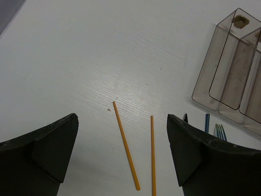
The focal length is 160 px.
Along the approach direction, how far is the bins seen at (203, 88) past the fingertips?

0.189 m

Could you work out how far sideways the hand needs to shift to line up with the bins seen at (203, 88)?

Right 0.192 m

